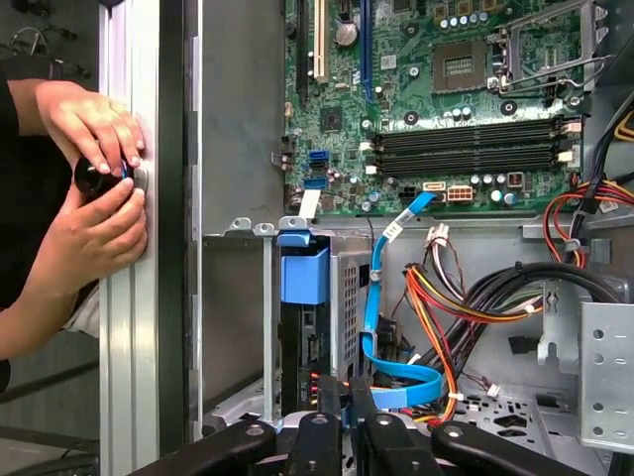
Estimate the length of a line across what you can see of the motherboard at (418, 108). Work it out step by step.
True size ≈ 24.2 cm
Edges: (284, 108), (583, 108)
Size in the image = 583 - 284 = 299 px
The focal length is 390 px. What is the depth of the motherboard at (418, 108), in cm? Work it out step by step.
Distance = focal length · true size / size in the image = 390 · 24.2 / 299 = 31.6 cm
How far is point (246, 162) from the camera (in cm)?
32.2
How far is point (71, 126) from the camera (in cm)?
41.4
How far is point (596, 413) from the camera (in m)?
0.160
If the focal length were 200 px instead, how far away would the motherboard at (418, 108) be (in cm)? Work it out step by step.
Distance = focal length · true size / size in the image = 200 · 24.2 / 299 = 16.2 cm
